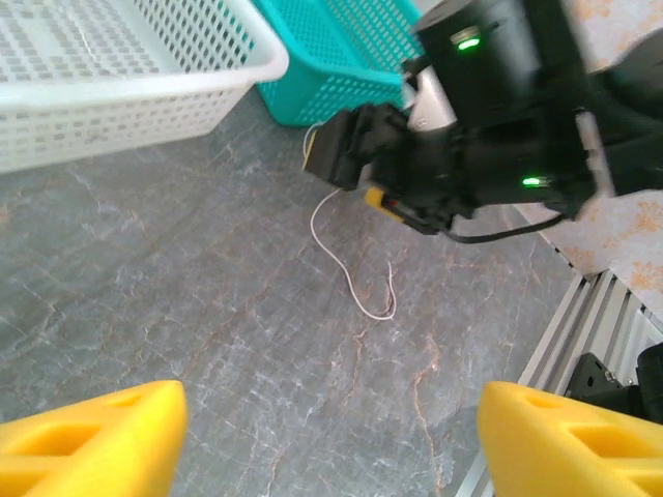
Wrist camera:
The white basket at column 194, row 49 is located 39 cm from the end effector's fingertips.
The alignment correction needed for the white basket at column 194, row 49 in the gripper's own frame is 13 cm to the left and 8 cm up.
